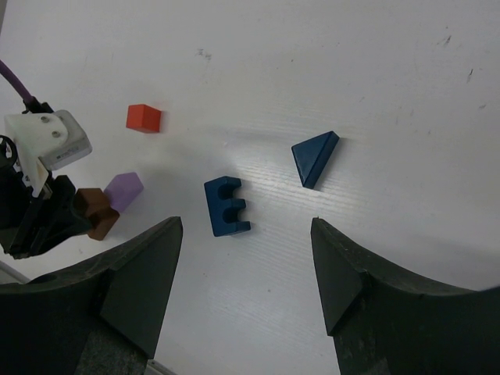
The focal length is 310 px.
To drag a cursor across this photo from the pale purple block at <126, 187> to the blue block at <224, 207>, which way would you move the mouse, right or left?
(A) left
(B) right
(B)
If the blue block at <224, 207> were packed so it is in the same image column as the pale purple block at <126, 187>, would that mean pushing it right?
(A) yes
(B) no
(B)
